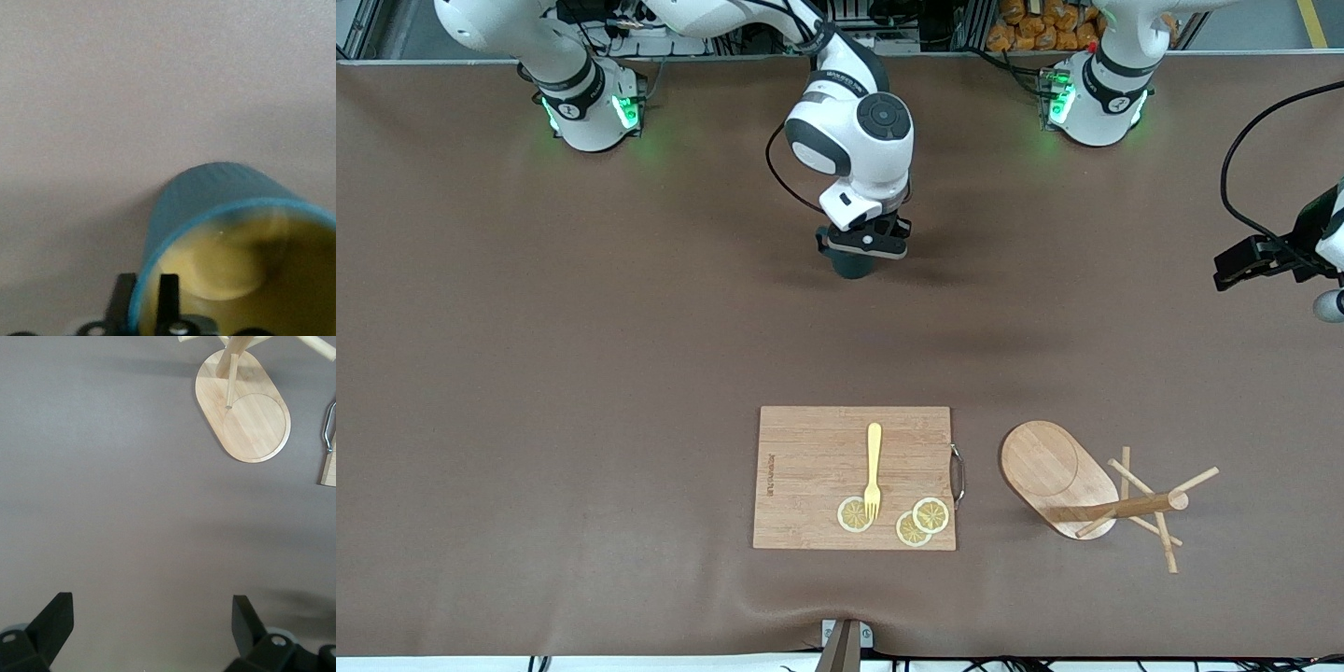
* **the cup at (292,281) depth:** 19.5cm
* **camera range to the spot at pixel (213,161):** 21.3cm
* **the spot at pixel (324,261) depth from viewpoint:** 18.0cm
